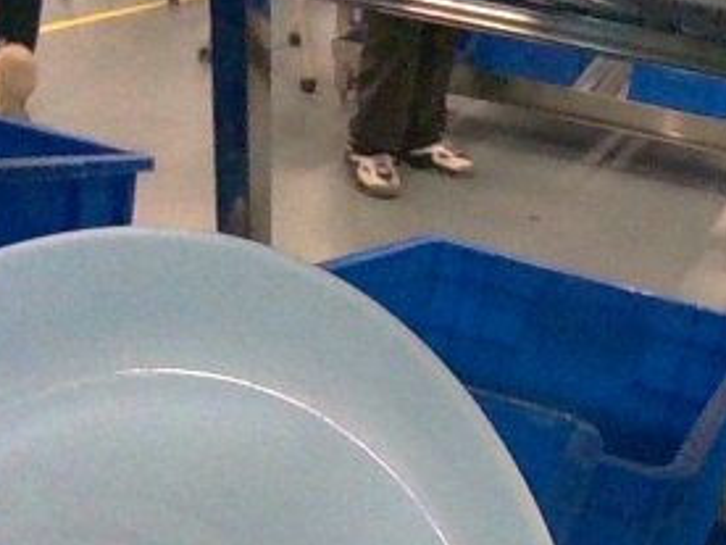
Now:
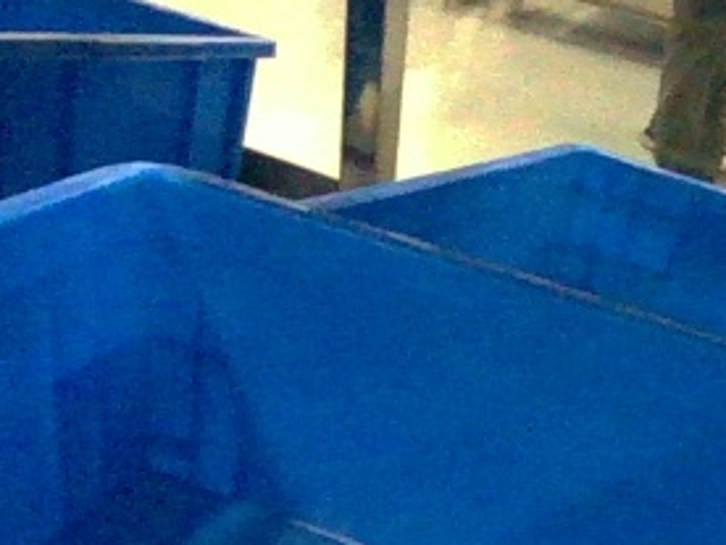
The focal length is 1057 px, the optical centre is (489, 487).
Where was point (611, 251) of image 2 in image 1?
[467, 329]
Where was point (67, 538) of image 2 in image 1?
out of view
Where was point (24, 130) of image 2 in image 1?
out of view
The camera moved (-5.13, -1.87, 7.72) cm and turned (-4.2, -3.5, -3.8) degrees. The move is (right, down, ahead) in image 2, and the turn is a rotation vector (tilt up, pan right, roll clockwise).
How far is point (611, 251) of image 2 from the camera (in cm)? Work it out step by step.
Same point in image 1: (467, 329)
Lens distortion: small
Corrected for the turn = (467, 329) rotated by (4.2, 3.5, 3.8) degrees = (545, 250)
Parallax in x = 545 - 611 = -66 px
Pixels from centre = 545 - 489 = 56 px
Depth = (focal length · move right - pixels from centre · move ahead) / parallax = (1057 · (-5.13) - 56 · 7.72) / (-66) = (-5422.41 - 432.32) / (-66) = -5854.73 / (-66) = 88.7 cm
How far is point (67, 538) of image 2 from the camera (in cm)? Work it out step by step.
Same point in image 1: out of view, so can't triangulate
Depth by eye ≈ 49.7 cm
